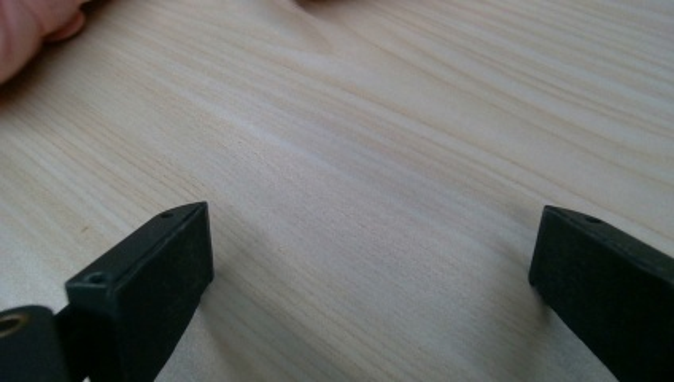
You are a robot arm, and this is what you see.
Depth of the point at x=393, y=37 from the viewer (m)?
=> Approximately 0.144 m.
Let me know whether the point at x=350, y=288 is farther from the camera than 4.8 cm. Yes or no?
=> Yes.
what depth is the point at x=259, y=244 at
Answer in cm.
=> Approximately 10.3 cm.
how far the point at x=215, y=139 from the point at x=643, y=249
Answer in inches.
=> Approximately 4.6 in.
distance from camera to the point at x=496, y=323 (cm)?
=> Approximately 9.3 cm.
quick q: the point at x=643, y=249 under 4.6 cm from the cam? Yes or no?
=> No.
